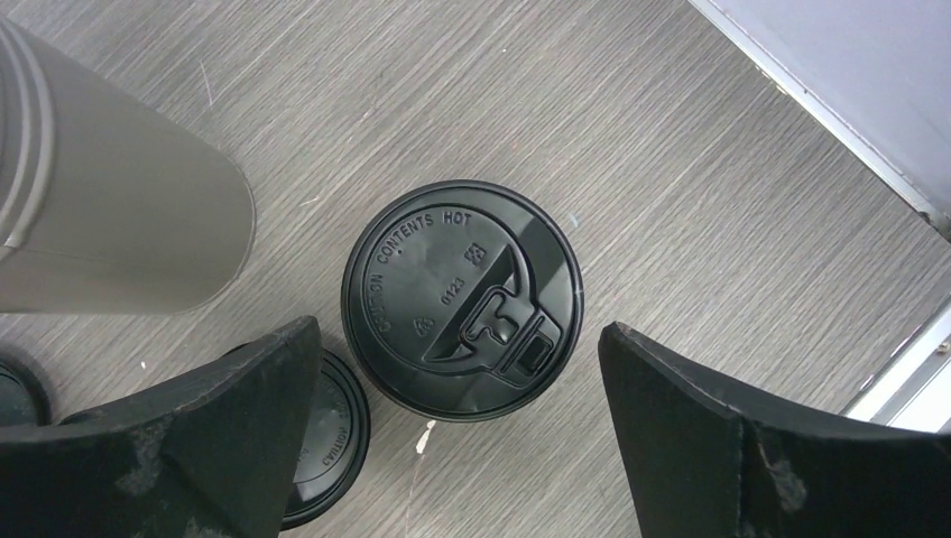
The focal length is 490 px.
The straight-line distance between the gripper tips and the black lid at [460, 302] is 1 inch.
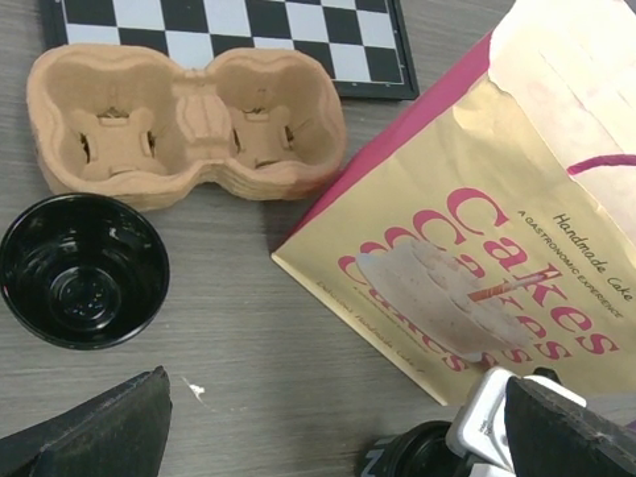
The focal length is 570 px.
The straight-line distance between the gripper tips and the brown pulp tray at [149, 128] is 13 inches.
